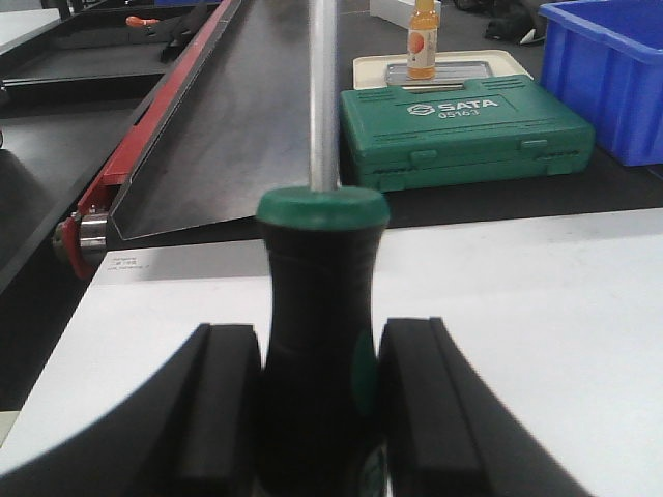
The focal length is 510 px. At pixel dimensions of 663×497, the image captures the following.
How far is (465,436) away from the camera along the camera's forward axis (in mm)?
76

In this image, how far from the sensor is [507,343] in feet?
1.793

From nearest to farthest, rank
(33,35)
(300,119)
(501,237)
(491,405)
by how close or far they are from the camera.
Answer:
(491,405) < (501,237) < (300,119) < (33,35)

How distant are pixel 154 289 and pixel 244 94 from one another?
0.576 meters

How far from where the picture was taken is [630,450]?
0.436 metres

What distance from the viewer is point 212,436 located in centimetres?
8.1

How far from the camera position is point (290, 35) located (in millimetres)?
1526

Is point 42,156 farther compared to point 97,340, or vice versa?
point 42,156

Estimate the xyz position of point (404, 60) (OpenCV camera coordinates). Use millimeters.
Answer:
(207, -412, 1284)

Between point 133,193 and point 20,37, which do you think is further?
point 20,37

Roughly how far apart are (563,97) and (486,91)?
6.34 inches

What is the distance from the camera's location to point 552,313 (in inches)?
22.83

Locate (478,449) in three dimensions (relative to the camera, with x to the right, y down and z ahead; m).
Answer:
(0.022, 0.032, 0.073)

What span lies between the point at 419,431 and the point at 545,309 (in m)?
0.565

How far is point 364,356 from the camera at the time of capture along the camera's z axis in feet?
0.352

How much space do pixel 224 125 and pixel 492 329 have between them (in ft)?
2.042

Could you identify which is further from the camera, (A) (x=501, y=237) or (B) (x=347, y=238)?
(A) (x=501, y=237)

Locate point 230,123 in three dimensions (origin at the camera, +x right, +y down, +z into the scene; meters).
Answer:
(-0.172, -0.193, 0.970)

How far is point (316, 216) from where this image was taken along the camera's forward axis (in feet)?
0.307

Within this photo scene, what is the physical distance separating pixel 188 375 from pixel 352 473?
0.128 ft

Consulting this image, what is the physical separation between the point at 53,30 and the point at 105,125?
126.8 centimetres

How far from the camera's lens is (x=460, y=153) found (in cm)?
73.1

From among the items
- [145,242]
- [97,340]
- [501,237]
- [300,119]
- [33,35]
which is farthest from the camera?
[33,35]
